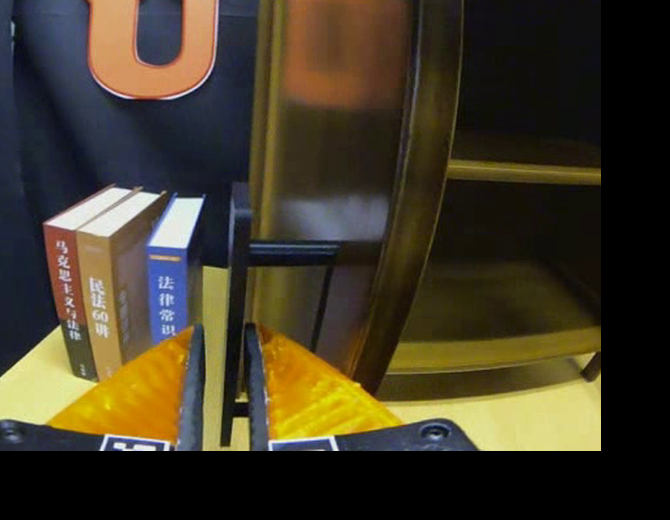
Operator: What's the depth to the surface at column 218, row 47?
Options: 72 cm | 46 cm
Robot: 72 cm
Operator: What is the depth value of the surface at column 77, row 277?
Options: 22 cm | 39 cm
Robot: 39 cm
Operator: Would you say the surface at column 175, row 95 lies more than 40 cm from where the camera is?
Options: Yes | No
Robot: Yes
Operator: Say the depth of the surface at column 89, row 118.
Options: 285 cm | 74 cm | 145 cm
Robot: 74 cm
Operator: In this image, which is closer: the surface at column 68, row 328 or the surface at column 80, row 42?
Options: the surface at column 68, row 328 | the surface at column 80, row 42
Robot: the surface at column 68, row 328
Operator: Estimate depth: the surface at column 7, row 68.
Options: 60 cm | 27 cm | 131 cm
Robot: 60 cm
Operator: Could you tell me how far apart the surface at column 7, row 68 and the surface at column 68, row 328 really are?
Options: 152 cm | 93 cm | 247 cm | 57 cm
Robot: 57 cm
